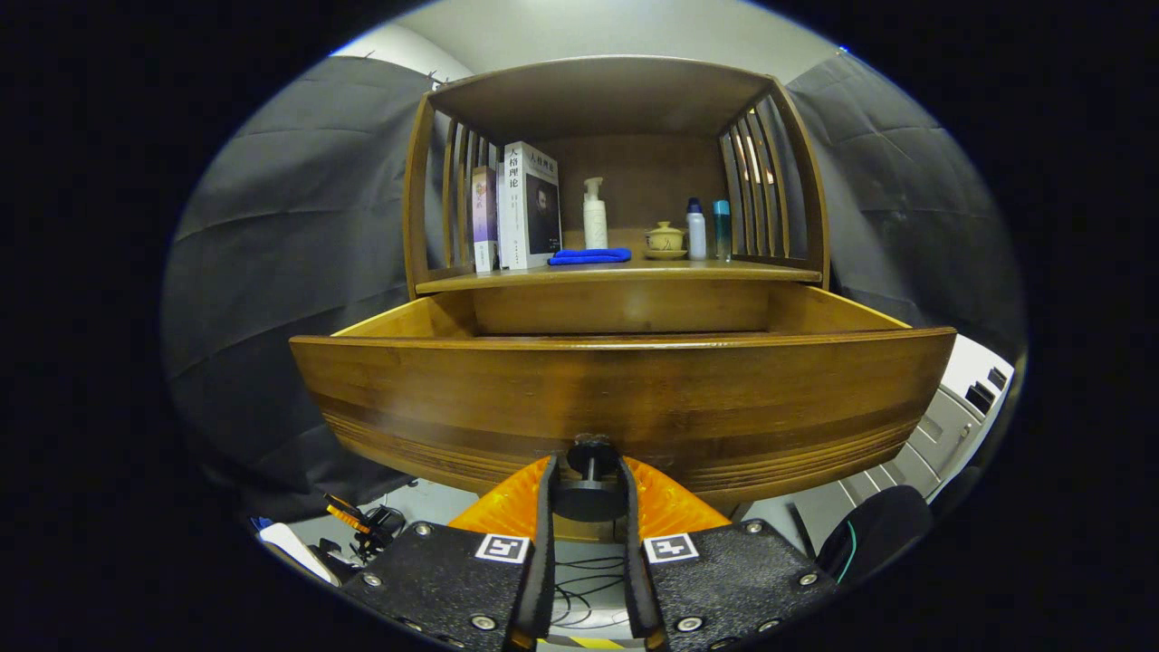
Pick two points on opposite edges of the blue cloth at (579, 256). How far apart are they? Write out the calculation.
True span: about 13.8 cm
Endpoints: (552, 257), (630, 255)
Span in pixels = sqrt((630 - 552)^2 + (257 - 255)^2) = 78 px
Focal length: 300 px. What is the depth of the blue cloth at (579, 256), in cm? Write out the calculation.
Distance = focal length * true span / span in pixels = 300 * 13.8 / 78 = 53.1 cm
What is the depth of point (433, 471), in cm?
17.9
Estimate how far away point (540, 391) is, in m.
0.149
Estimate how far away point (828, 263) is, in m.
0.270
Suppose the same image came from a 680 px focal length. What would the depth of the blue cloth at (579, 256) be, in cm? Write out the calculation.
Distance = focal length * true span / span in pixels = 680 * 13.8 / 78 = 120.3 cm
